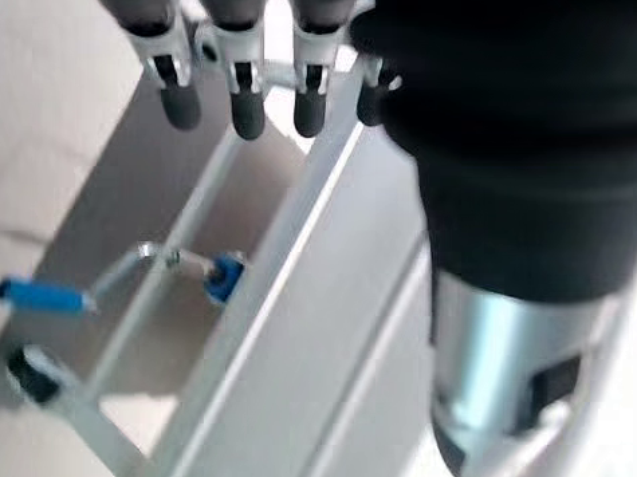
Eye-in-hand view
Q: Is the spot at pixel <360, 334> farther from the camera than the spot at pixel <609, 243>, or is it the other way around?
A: the spot at pixel <360, 334>
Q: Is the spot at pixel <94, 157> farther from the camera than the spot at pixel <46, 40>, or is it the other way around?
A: the spot at pixel <94, 157>
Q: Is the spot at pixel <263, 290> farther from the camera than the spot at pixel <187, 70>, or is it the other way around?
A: the spot at pixel <263, 290>
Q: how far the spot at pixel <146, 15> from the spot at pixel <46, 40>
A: ~26.3 inches
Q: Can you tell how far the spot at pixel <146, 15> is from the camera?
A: ~4.2 inches
